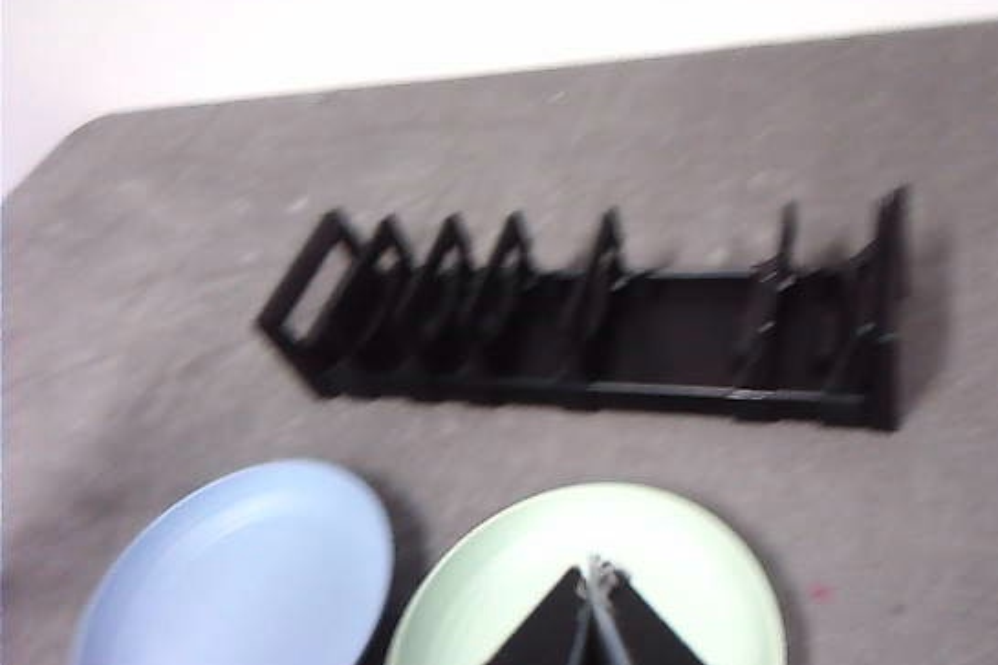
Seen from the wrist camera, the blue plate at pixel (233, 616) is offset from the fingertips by 8.7 inches to the left.
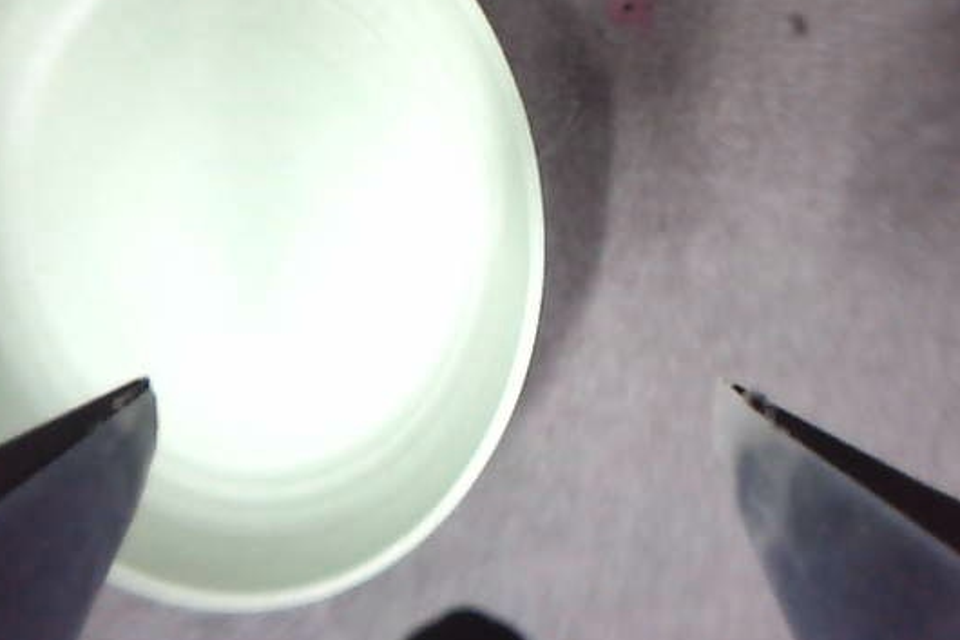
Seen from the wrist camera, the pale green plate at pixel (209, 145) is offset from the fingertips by 2.8 inches to the left.
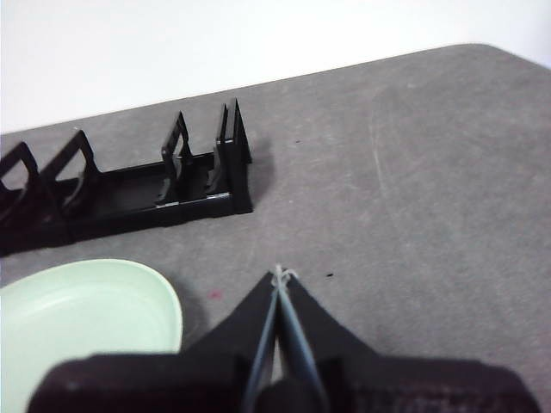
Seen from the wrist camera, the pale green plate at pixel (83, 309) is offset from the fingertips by 6.2 inches to the left.
